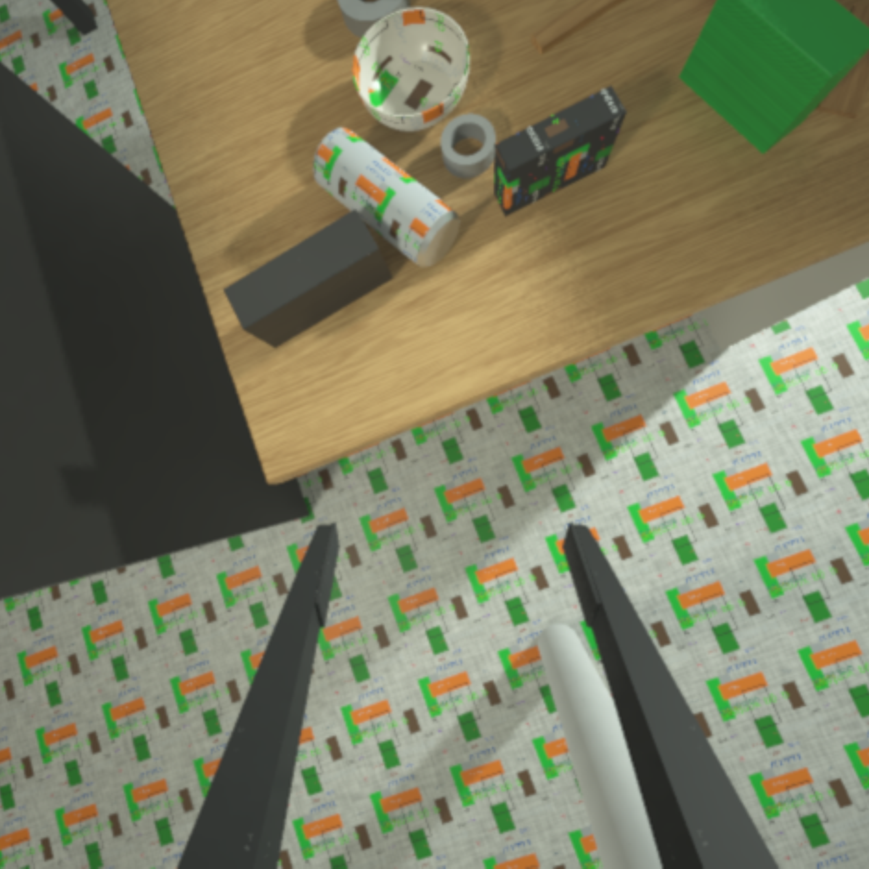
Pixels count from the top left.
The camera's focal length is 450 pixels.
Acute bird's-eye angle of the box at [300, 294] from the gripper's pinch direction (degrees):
29
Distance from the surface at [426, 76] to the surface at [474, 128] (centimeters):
8
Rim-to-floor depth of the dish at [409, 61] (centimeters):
3
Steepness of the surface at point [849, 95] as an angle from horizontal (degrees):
0
